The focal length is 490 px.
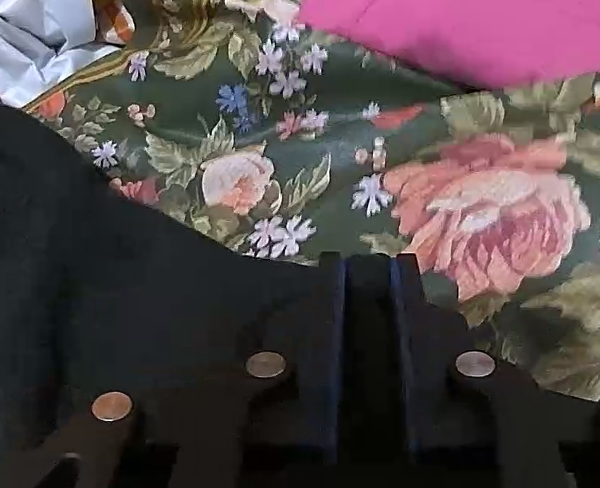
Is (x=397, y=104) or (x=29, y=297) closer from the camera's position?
(x=29, y=297)

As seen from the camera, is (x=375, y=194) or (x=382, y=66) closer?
(x=375, y=194)

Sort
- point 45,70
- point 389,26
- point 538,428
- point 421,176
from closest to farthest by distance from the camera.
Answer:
point 538,428
point 421,176
point 389,26
point 45,70

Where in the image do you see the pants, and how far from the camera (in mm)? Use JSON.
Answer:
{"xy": [1, 260], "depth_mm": 161}

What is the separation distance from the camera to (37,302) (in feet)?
0.497

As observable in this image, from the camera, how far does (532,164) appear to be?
0.137 meters

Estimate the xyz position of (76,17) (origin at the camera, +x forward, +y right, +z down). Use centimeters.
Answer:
(33.3, -18.5, -16.9)

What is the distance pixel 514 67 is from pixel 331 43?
0.086m

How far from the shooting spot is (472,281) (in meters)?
0.131

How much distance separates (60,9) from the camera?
1.065ft

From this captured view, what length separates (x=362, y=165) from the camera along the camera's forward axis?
18.0 cm

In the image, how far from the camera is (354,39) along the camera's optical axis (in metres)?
0.222

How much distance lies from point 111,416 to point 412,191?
111mm

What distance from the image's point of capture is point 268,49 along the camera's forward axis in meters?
0.218

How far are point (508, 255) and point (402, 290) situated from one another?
0.151 ft

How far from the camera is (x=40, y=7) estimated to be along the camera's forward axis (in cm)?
31.7

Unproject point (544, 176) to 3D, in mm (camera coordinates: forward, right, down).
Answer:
(134, 73, -18)

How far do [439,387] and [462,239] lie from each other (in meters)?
0.069
